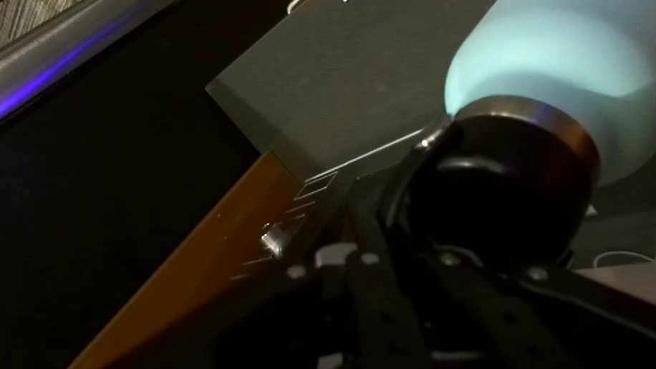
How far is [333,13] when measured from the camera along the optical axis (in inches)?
19.70

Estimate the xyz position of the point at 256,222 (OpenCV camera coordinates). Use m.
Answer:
(-0.089, 0.047, 0.647)

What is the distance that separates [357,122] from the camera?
0.581 m

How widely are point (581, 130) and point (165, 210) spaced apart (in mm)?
525

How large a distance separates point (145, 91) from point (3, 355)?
0.328 m

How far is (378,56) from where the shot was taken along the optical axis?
0.509 m

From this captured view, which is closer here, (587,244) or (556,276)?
(556,276)

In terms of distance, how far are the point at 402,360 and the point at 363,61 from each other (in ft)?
1.512

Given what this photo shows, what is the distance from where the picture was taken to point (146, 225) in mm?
593

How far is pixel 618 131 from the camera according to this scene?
0.542ft

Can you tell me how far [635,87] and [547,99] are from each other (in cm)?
2.4

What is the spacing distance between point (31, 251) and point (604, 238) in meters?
0.549

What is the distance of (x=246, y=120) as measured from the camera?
2.211 ft

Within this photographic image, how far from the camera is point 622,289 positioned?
0.652 feet

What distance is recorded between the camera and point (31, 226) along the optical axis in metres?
0.527

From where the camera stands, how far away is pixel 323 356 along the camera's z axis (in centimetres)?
12.6

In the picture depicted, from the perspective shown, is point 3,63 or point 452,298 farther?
point 3,63

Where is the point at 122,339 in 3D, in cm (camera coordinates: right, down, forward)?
(-21.3, 16.1, 53.2)

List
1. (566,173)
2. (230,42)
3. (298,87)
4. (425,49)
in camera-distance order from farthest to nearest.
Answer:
(230,42)
(298,87)
(425,49)
(566,173)

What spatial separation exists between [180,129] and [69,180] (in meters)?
0.147

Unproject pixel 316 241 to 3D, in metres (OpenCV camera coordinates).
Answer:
(-0.011, 0.052, 0.484)

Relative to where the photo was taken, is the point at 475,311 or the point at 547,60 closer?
the point at 475,311

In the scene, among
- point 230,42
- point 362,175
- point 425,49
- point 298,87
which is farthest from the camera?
point 230,42
